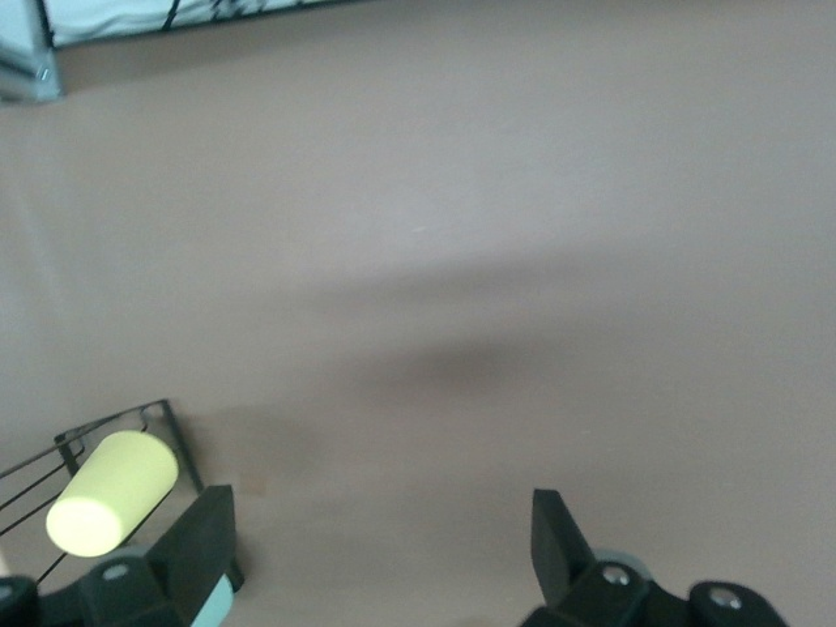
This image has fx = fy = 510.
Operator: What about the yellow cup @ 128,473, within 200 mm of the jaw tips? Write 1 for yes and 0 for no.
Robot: 0
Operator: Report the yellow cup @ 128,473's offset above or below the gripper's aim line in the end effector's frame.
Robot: 104 mm down
